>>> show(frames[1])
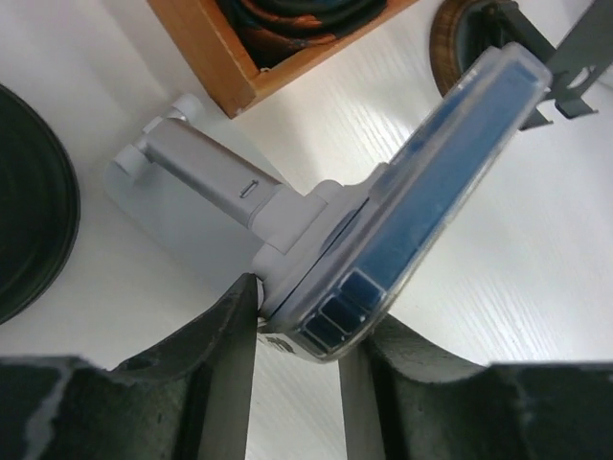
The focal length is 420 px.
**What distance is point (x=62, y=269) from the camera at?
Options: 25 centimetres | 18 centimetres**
18 centimetres

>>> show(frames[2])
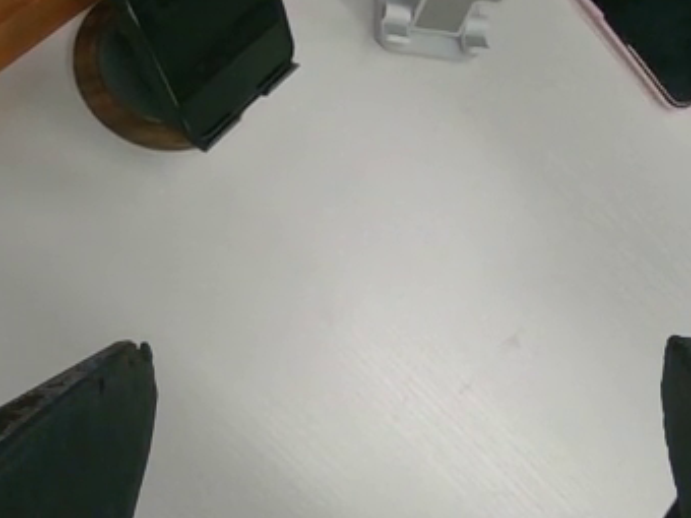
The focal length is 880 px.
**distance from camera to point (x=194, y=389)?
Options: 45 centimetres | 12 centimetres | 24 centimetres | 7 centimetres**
45 centimetres

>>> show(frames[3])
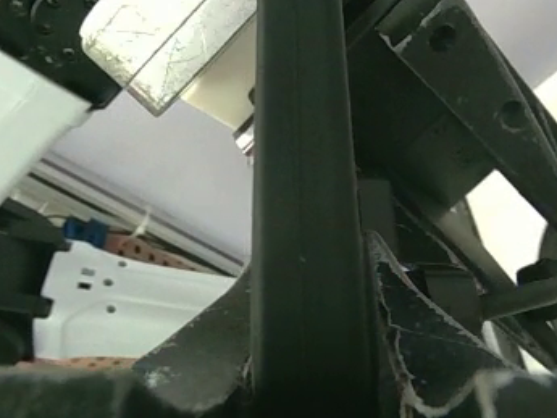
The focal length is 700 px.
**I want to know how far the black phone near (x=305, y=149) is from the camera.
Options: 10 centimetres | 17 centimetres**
10 centimetres

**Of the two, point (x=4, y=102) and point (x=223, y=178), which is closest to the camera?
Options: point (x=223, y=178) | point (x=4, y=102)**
point (x=4, y=102)

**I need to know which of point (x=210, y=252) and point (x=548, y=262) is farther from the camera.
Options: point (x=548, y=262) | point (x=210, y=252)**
point (x=210, y=252)

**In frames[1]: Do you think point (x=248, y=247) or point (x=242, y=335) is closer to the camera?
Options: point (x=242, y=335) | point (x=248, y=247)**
point (x=242, y=335)

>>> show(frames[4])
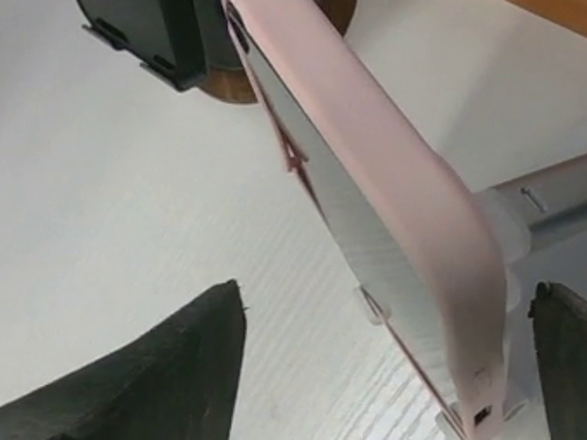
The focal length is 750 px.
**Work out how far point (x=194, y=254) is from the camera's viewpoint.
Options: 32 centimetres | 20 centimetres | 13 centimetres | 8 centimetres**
32 centimetres

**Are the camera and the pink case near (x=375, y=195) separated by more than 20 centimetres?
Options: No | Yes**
No

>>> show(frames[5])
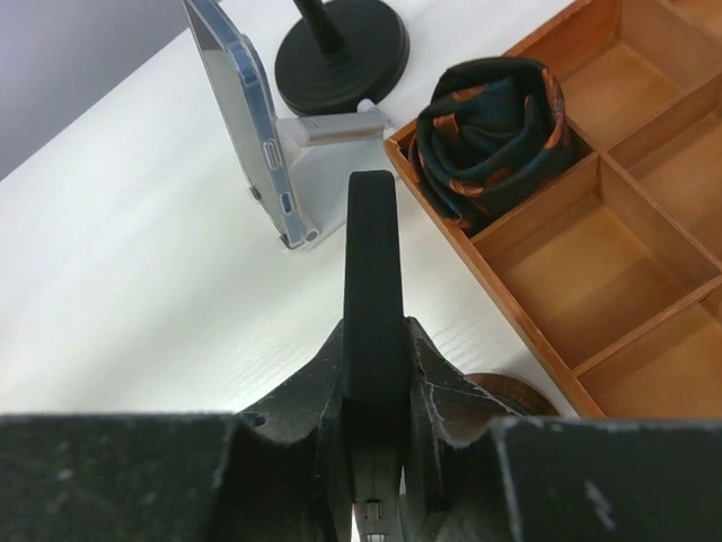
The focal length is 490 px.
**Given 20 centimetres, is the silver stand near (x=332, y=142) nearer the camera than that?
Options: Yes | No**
No

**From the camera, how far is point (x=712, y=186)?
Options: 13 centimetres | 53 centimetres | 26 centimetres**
26 centimetres

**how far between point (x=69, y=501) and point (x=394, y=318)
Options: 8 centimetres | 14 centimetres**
8 centimetres

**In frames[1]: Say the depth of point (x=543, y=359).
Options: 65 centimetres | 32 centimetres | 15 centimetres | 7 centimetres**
32 centimetres

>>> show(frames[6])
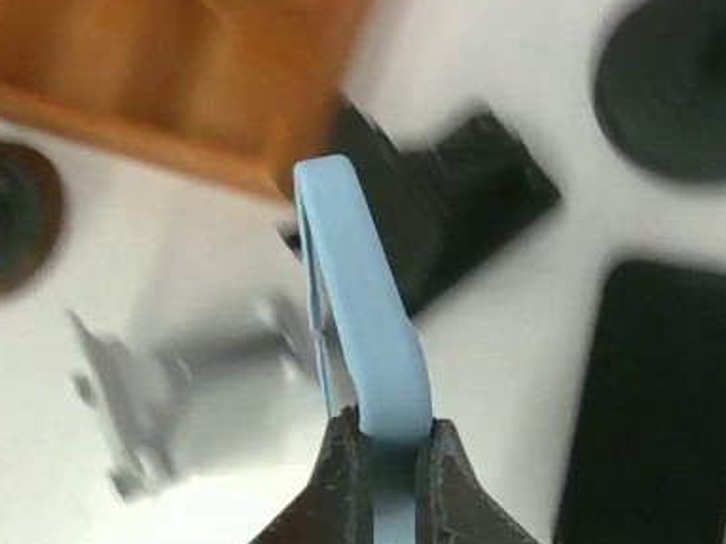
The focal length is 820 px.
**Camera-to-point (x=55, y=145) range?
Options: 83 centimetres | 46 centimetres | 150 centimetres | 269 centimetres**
46 centimetres

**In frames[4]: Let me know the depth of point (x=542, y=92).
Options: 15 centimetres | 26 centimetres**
26 centimetres

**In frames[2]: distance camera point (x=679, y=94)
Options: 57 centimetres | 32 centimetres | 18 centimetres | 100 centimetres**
57 centimetres

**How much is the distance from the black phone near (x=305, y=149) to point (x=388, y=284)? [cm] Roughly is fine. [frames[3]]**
3 centimetres

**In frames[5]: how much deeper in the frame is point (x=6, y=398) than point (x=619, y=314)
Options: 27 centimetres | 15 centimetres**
15 centimetres

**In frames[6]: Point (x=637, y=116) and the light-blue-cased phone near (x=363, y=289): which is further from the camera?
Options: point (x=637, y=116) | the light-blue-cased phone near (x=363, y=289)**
point (x=637, y=116)

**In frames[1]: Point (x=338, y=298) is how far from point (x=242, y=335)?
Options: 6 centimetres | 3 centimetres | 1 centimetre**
3 centimetres

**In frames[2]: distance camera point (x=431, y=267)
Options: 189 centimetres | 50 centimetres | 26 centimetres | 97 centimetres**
50 centimetres

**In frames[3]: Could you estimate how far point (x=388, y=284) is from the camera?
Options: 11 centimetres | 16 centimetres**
11 centimetres

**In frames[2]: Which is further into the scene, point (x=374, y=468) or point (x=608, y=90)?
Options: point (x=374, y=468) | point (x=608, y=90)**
point (x=608, y=90)

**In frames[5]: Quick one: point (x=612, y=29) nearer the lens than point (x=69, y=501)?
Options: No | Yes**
No

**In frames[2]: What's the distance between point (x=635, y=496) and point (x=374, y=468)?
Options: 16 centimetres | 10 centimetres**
16 centimetres

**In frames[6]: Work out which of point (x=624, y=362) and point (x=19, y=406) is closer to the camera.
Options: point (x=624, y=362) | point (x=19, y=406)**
point (x=624, y=362)

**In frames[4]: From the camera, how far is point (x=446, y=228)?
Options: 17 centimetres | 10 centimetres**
10 centimetres

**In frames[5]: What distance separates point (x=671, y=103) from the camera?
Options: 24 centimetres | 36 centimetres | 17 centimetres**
24 centimetres

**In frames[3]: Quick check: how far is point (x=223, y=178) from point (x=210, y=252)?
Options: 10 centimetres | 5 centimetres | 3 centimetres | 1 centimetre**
10 centimetres

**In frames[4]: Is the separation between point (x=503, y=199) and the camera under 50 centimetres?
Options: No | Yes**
Yes

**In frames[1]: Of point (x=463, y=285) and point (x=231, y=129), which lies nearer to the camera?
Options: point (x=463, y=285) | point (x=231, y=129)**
point (x=231, y=129)

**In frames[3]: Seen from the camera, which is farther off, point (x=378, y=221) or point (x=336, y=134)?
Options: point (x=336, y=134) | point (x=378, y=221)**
point (x=378, y=221)

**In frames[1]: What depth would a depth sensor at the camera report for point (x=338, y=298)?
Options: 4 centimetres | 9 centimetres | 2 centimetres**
9 centimetres

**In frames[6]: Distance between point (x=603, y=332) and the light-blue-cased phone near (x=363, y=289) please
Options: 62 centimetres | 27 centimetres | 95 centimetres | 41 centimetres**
27 centimetres

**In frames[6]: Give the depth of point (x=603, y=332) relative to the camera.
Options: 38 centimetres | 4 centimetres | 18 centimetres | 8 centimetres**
38 centimetres

